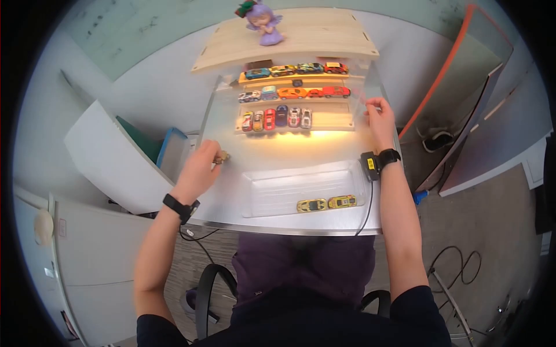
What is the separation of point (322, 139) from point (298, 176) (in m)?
0.124

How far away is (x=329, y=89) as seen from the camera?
406 mm

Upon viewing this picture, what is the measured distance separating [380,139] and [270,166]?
28.5 cm

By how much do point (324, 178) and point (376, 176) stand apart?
12.5 centimetres

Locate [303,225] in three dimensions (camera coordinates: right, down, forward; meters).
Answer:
(0.041, 0.116, 0.419)

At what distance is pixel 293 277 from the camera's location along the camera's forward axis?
0.431m

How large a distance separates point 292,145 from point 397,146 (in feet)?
0.959

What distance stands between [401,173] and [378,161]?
0.063m

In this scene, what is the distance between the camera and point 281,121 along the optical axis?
45.2 centimetres

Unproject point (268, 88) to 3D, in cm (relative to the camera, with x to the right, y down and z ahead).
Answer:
(-4.5, -22.7, 41.8)

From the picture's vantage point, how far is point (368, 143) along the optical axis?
0.440 m

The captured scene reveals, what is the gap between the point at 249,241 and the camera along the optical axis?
45.3 cm

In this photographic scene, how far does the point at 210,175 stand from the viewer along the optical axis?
37.6 centimetres

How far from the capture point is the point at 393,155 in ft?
1.140

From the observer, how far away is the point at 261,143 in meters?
0.473

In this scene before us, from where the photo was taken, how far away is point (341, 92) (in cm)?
40.4

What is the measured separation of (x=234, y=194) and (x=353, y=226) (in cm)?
30.6

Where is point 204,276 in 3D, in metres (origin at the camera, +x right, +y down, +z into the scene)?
(-0.247, 0.303, 0.439)
